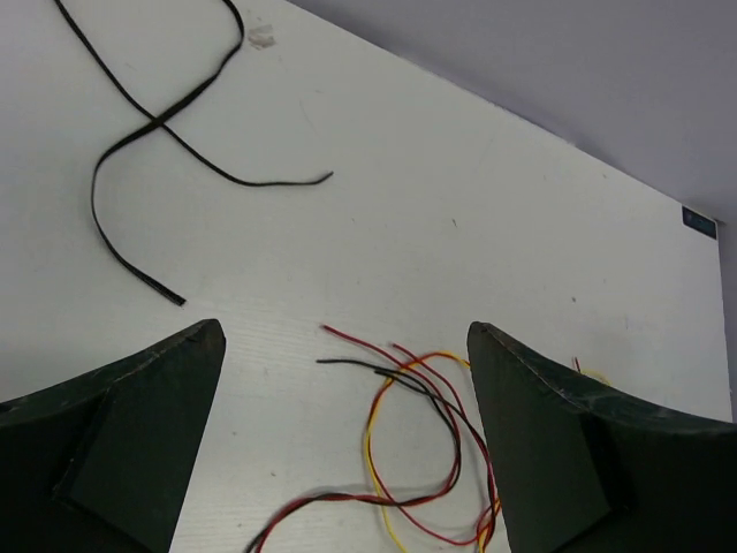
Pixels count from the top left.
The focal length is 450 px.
Question: If I'm looking through this camera, how far away is the point at x=656, y=199?
Answer: 28.0 in.

Question: If I'm looking through this camera, how far away is the point at x=453, y=212?
Answer: 19.7 in.

Question: If I'm looking through this camera, how far away is the point at x=250, y=506?
Answer: 13.9 in.

Question: If I'm looking through this camera, how far away is the point at x=167, y=288?
Answer: 13.8 in.

Question: If I'm looking through this camera, how far away is the point at x=210, y=222?
Answer: 14.7 in.

